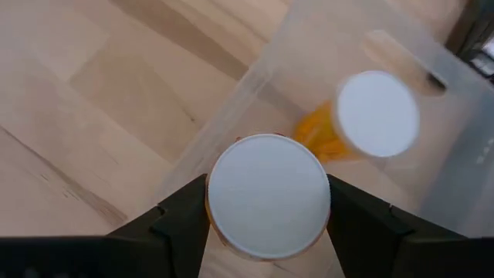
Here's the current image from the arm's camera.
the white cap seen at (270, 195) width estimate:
45 mm
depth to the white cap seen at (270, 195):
94 mm
